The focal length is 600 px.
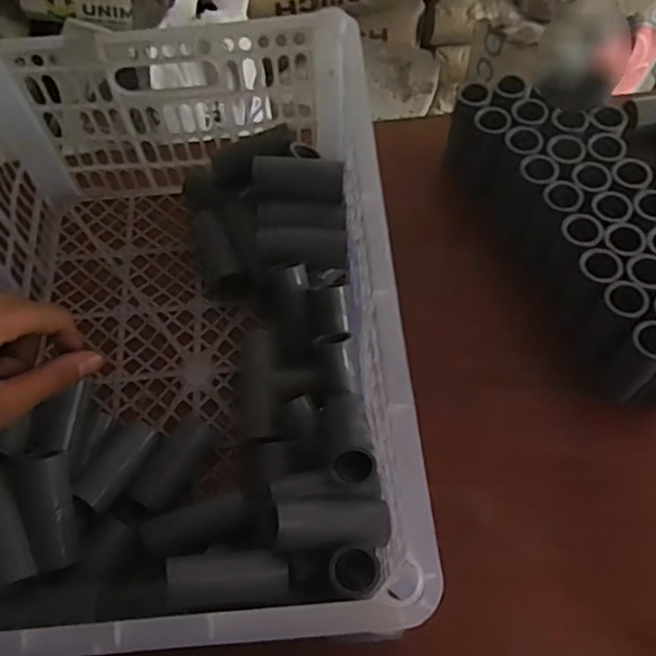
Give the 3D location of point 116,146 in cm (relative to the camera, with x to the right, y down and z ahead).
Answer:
(-17.6, -14.6, 52.0)

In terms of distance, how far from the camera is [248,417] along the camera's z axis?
42.1cm

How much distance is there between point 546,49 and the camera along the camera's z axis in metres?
1.01

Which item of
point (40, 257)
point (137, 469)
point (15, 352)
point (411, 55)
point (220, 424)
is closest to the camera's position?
point (15, 352)

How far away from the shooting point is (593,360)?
0.44 m

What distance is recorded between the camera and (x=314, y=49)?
465mm

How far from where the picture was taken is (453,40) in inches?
55.50

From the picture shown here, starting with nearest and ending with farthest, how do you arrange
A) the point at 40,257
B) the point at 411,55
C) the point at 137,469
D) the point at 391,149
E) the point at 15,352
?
the point at 15,352 → the point at 137,469 → the point at 40,257 → the point at 391,149 → the point at 411,55

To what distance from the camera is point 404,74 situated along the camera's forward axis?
1131mm

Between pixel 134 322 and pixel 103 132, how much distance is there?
6.12 inches

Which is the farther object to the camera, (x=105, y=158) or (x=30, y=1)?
(x=30, y=1)

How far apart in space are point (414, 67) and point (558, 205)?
79.1 cm

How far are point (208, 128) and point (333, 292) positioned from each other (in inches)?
7.52

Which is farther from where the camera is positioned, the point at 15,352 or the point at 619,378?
the point at 619,378

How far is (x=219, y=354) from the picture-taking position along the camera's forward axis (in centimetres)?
46.8

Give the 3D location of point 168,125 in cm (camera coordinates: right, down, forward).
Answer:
(-12.7, -15.7, 50.1)

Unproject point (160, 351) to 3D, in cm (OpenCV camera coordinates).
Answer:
(-13.1, 2.0, 46.8)

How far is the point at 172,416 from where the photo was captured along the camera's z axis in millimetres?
439

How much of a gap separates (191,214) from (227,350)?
5.37 inches

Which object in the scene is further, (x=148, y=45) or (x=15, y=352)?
(x=148, y=45)

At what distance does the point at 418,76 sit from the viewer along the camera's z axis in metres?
1.14

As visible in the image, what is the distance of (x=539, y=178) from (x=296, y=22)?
8.22 inches

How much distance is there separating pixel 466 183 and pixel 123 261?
0.30m
